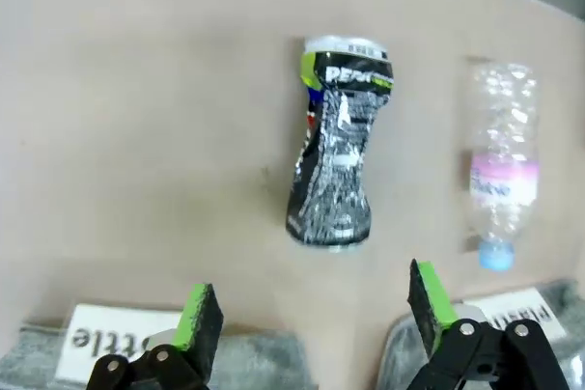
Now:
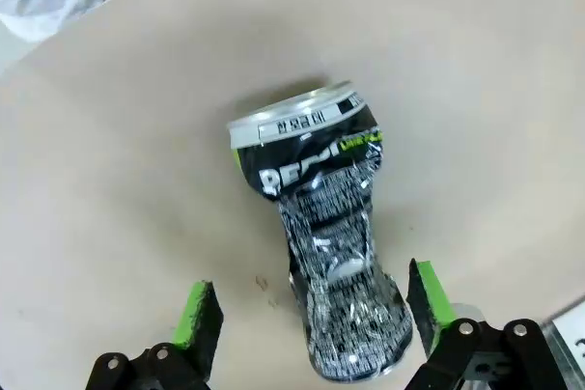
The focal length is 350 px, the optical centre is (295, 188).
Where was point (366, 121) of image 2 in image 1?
[388, 72]
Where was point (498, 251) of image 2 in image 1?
[431, 219]
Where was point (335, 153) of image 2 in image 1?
[368, 80]
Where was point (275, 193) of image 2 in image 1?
[331, 83]
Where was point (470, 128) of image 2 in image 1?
[435, 122]
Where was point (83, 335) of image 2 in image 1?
[82, 177]
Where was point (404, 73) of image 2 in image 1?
[407, 70]
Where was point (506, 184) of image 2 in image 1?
[448, 170]
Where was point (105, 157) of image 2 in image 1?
[194, 36]
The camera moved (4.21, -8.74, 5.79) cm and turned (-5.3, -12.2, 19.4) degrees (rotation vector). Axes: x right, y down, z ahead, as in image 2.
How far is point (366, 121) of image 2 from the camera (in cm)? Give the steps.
Match in image 1: (388, 72)
Lens distortion: too large to triangulate
Depth ≈ 12.4 cm
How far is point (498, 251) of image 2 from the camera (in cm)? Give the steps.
Match in image 1: (431, 219)
Lens distortion: too large to triangulate
Depth ≈ 19.2 cm
